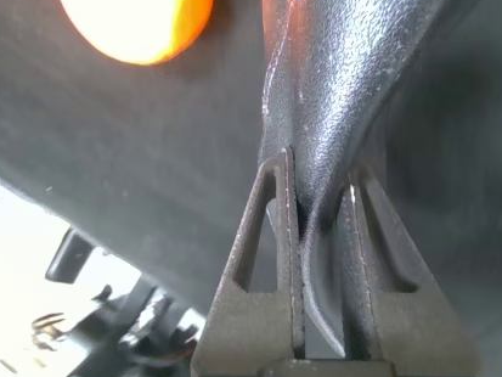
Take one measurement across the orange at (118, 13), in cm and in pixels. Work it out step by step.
Actual size: about 7.0 cm
Opposite edges: (67, 13), (209, 13)
Size in pixels = 209 - 67 = 142 px
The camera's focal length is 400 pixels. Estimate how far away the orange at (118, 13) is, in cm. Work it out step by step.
Depth = focal length * actual size / size in pixels = 400 * 7.0 / 142 = 19.7 cm
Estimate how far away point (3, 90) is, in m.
0.31
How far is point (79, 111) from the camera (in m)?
0.29
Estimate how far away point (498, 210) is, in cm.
22.2
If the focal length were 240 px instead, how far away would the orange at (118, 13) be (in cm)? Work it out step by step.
Depth = focal length * actual size / size in pixels = 240 * 7.0 / 142 = 11.8 cm
